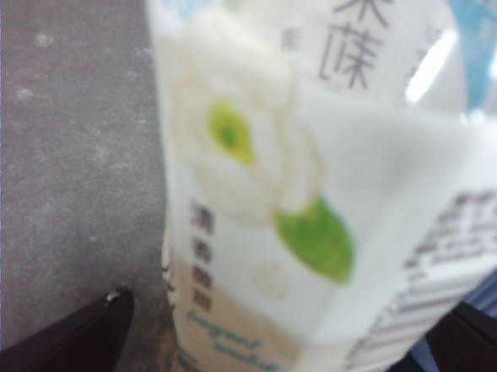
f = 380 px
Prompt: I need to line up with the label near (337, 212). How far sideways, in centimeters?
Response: right: 1.2 cm

